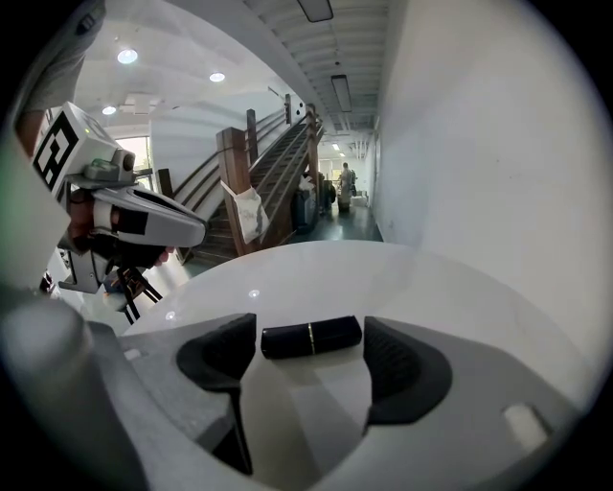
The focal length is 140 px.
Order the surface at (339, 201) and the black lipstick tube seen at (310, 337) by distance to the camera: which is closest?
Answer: The black lipstick tube seen at (310, 337) is the nearer one.
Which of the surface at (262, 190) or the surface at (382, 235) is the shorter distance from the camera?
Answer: The surface at (262, 190) is nearer the lens.
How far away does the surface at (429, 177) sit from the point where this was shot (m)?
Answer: Somewhere near 0.60 metres.
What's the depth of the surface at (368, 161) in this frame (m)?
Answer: Looks like 3.25 metres.
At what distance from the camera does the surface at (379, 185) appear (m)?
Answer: Its depth is about 2.41 metres.
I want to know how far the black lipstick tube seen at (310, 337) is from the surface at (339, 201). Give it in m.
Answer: approx 3.61 metres
